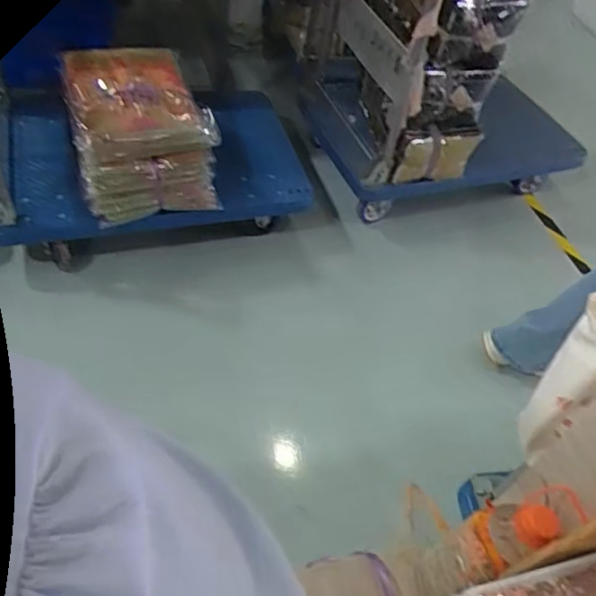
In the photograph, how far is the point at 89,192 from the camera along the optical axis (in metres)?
1.464

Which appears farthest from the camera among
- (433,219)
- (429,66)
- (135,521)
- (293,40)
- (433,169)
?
(293,40)

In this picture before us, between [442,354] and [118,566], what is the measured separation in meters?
1.546

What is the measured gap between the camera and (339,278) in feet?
5.903

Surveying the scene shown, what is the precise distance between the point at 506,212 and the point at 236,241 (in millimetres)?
1003

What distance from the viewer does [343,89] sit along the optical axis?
223.2 centimetres

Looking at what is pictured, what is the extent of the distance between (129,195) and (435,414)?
0.961m

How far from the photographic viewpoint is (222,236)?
1.788m

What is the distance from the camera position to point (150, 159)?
1.422 metres

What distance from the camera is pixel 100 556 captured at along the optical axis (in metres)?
0.174

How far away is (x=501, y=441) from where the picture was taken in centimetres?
149.3

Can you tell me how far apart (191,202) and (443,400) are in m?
0.847

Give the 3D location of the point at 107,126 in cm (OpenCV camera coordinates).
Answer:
(-42.7, -38.5, 134.5)

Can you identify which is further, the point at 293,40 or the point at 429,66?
the point at 293,40

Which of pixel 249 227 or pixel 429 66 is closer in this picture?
pixel 429 66

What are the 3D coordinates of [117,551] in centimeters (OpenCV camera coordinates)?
(-5.3, 7.4, 17.5)

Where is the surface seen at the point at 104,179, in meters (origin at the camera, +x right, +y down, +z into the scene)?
(-0.457, -0.279, 1.421)

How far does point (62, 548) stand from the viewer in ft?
0.568

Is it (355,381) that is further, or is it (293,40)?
(293,40)

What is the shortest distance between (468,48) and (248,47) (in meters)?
1.414

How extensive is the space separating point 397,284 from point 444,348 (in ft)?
0.799

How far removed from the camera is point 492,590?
592 millimetres

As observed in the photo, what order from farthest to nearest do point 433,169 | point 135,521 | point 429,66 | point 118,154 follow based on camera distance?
point 433,169 → point 429,66 → point 118,154 → point 135,521
